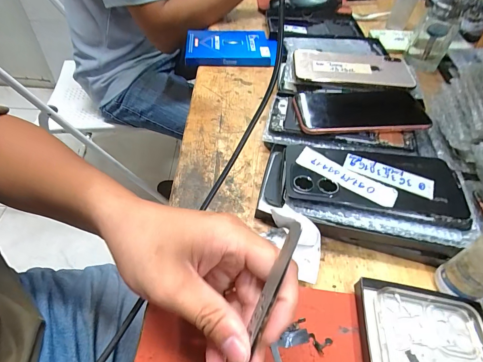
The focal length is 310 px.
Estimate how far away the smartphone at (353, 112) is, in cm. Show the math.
Edge pixels: (296, 114), (424, 109)
Actual span parallel to the image plane: about 15.8 cm
Apparent span = sqrt((424 - 296)^2 + (114 - 109)^2) = 128 px
Depth = focal length * actual span / apparent span = 310 * 15.8 / 128 = 38.3 cm
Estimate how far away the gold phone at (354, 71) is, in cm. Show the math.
Edge pixels: (293, 65), (414, 74)
Actual span parallel to the image plane: about 16.8 cm
Apparent span = sqrt((414 - 293)^2 + (74 - 65)^2) = 121 px
Depth = focal length * actual span / apparent span = 310 * 16.8 / 121 = 43.0 cm
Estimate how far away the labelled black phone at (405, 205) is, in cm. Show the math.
Edge pixels: (283, 164), (466, 198)
Actual span parallel to the image plane: about 18.0 cm
Apparent span = sqrt((466 - 283)^2 + (198 - 164)^2) = 186 px
Depth = focal length * actual span / apparent span = 310 * 18.0 / 186 = 30.0 cm
